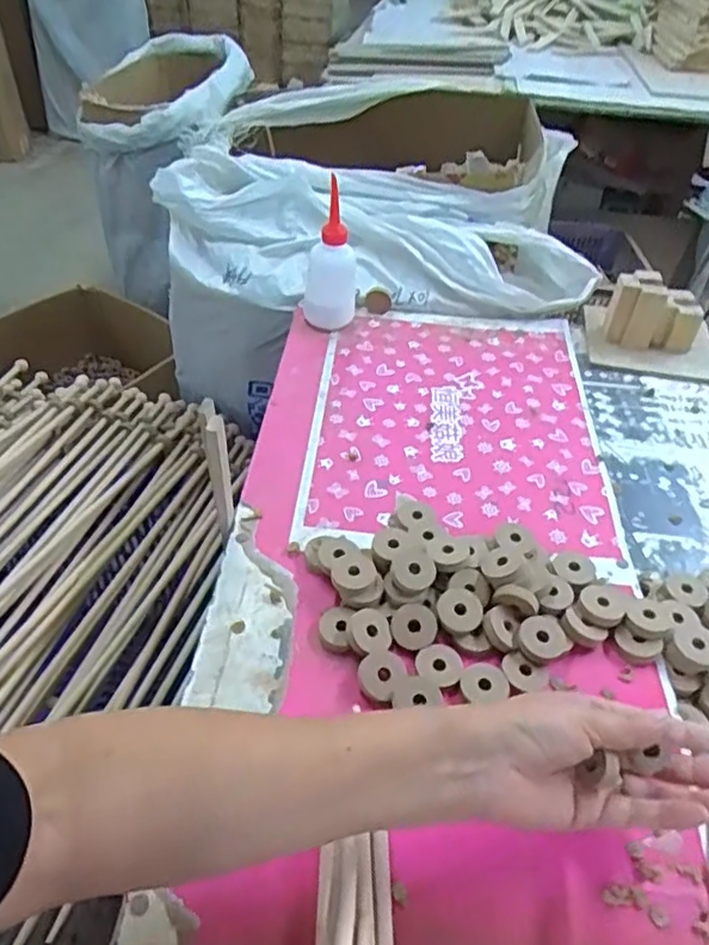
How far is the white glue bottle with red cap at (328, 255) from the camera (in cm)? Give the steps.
Endpoints: (332, 173), (332, 331)
Physical span: about 18.6 cm
Span in pixels = 331 - 173 = 158 px
Focal length: about 670 px
Depth = focal length * physical span / span in pixels = 670 * 18.6 / 158 = 78.9 cm
